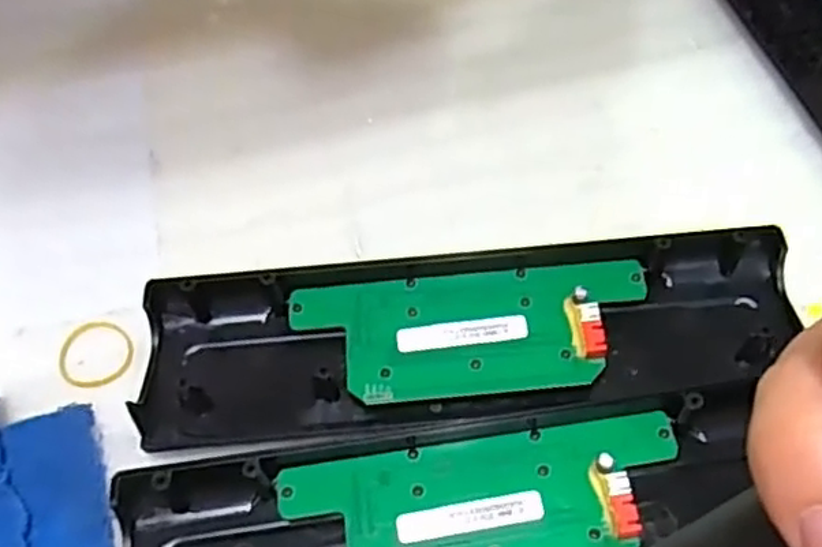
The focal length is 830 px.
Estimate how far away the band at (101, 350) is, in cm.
32.8
